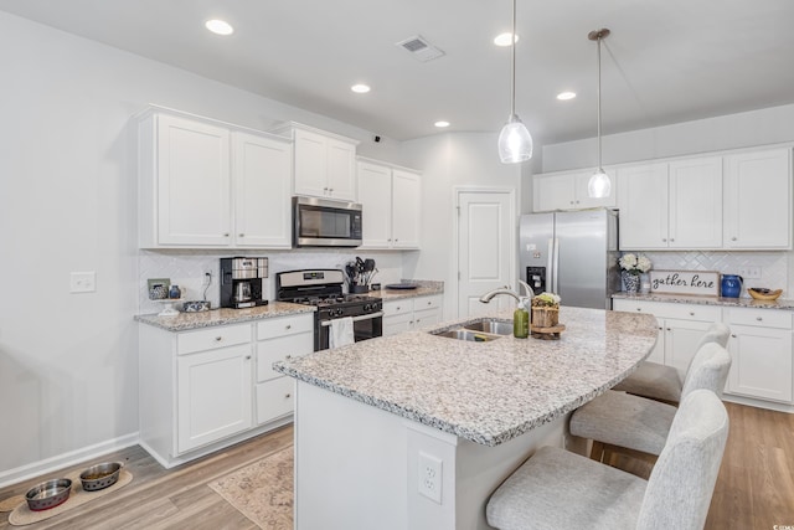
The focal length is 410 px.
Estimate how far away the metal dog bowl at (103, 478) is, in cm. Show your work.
Endpoints: (80, 480), (122, 466)
True size ~ 25.7 cm
Apparent size = sqrt((122 - 80)**2 + (480 - 466)**2) = 44 px
Depth = focal length * true size / apparent size = 410 * 25.7 / 44 = 239.5 cm
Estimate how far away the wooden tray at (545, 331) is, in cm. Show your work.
Endpoints: (530, 333), (564, 330)
True size ~ 16.9 cm
Apparent size = sqrt((564 - 530)**2 + (333 - 330)**2) = 34 px
Depth = focal length * true size / apparent size = 410 * 16.9 / 34 = 203.8 cm
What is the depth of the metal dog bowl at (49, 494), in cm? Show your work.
Endpoints: (26, 503), (72, 484)
True size ~ 26.1 cm
Apparent size = sqrt((72 - 26)**2 + (503 - 484)**2) = 50 px
Depth = focal length * true size / apparent size = 410 * 26.1 / 50 = 214.0 cm
